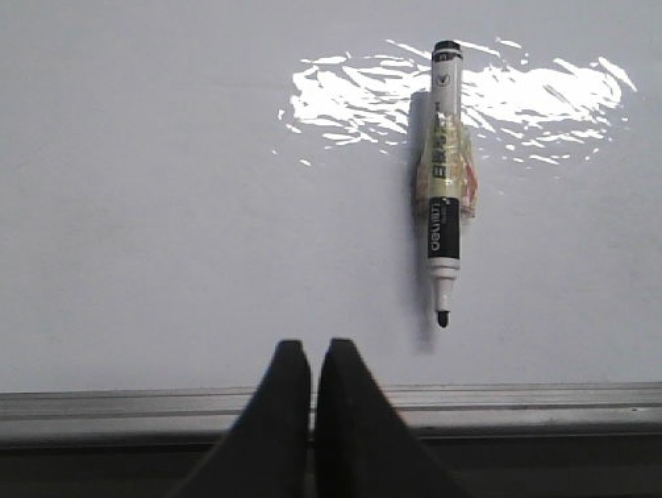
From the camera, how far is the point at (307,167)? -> 31.9 cm.
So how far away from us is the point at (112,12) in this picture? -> 33.2 cm.
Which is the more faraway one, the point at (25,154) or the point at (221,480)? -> The point at (25,154).
